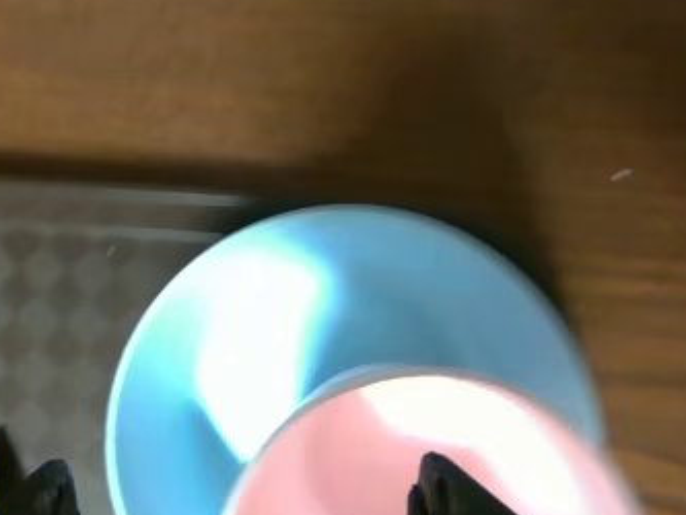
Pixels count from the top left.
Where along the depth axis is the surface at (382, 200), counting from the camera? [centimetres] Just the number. 22.1
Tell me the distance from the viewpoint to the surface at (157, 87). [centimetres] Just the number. 22.2
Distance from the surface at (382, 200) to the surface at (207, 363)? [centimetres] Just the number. 7.7
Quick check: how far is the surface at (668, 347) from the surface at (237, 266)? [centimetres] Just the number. 13.3
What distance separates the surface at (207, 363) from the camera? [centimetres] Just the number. 21.2
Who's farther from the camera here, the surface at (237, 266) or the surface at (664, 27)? surface at (664, 27)
